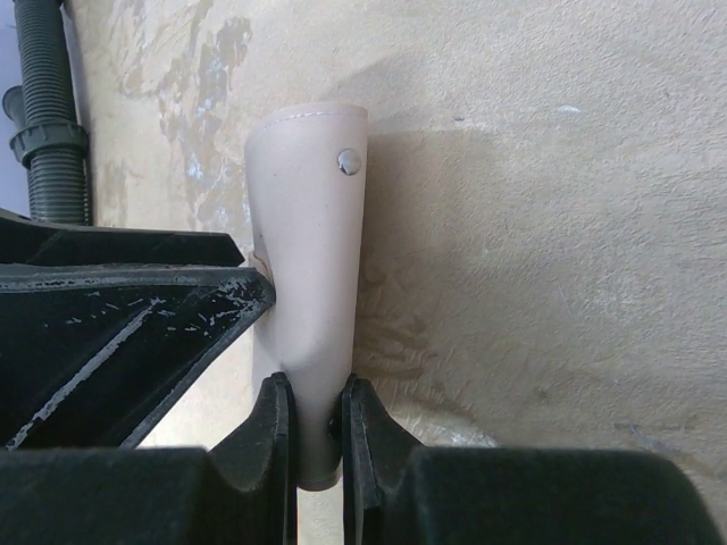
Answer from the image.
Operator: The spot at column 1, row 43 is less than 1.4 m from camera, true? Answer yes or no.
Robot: yes
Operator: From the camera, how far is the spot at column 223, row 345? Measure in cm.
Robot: about 14.0 cm
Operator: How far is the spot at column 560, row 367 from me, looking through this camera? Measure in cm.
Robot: about 12.3 cm
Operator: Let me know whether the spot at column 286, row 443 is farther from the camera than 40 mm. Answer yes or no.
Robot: yes
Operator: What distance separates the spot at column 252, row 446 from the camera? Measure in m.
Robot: about 0.086 m
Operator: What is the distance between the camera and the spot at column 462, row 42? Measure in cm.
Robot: about 14.0 cm
